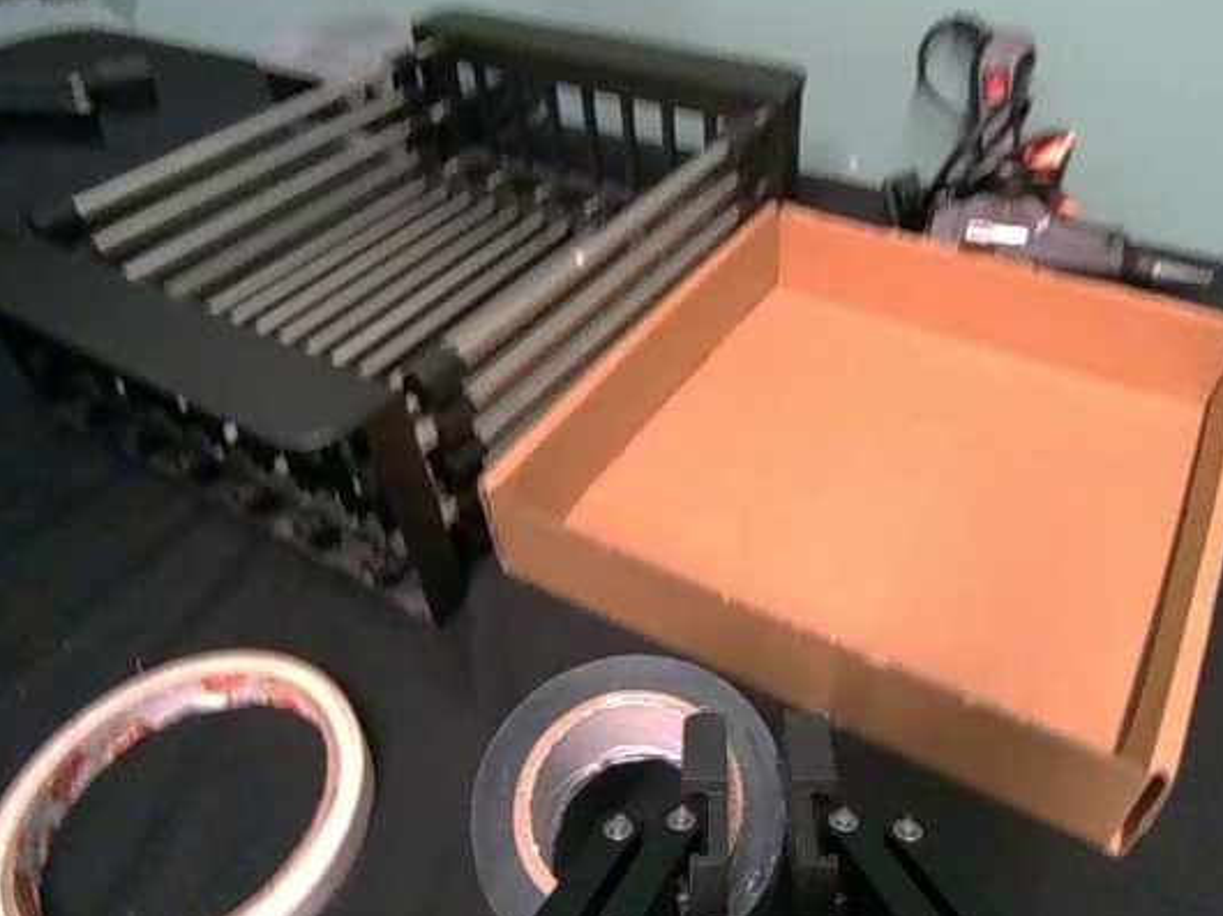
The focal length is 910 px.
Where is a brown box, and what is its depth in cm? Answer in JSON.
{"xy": [903, 453], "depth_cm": 33.8}
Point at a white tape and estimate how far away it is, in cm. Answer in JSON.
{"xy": [213, 688], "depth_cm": 26.5}
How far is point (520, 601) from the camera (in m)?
0.293
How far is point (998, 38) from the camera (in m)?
0.404
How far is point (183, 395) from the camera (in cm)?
23.5
